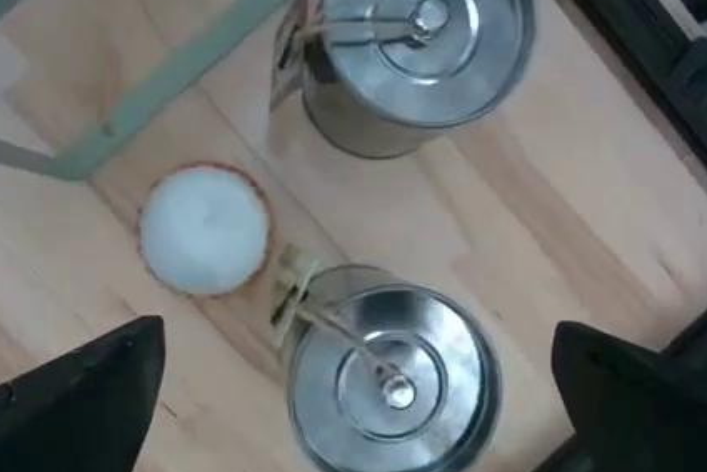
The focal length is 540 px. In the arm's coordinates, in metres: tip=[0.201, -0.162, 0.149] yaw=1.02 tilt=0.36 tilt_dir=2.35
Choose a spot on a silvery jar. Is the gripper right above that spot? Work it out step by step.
Silvery jar: pixel (391, 384)
Where the gripper would land: (319, 299)
Offset right in the image ≈ 0.025 m
Offset up in the image ≈ -0.029 m
Image right, in the arm's axes = (cos(yaw), sin(yaw)) = (cos(1.02), sin(1.02)) = (0.523, 0.852)
Image up, in the arm's axes = (-sin(yaw), cos(yaw)) = (-0.852, 0.523)
Move = offset right × image right + offset up × image up = 0.025 × (0.523, 0.852) + (-0.029) × (-0.852, 0.523) = (0.038, 0.006) m
Target = tip + move = (0.201, -0.162) + (0.038, 0.006) = (0.239, -0.156) m
Length of the move = √(0.038² + 0.006²) = 0.038 m
Lined up (within 0.02 m)? 0.038 ≥ 0.02, so no
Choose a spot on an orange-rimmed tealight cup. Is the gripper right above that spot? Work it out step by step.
Orange-rimmed tealight cup: pixel (204, 232)
Where the gripper would land: (319, 299)
Offset right in the image ≈ -0.046 m
Offset up in the image ≈ 0.025 m
Image right, in the arm's axes = (cos(yaw), sin(yaw)) = (cos(1.02), sin(1.02)) = (0.523, 0.852)
Image up, in the arm's axes = (-sin(yaw), cos(yaw)) = (-0.852, 0.523)
Move = offset right × image right + offset up × image up = -0.046 × (0.523, 0.852) + 0.025 × (-0.852, 0.523) = (-0.045, -0.026) m
Target = tip + move = (0.201, -0.162) + (-0.045, -0.026) = (0.156, -0.188) m
Length of the move = √((-0.045)² + (-0.026)²) = 0.052 m
Lined up (within 0.02 m)? 0.052 ≥ 0.02, so no
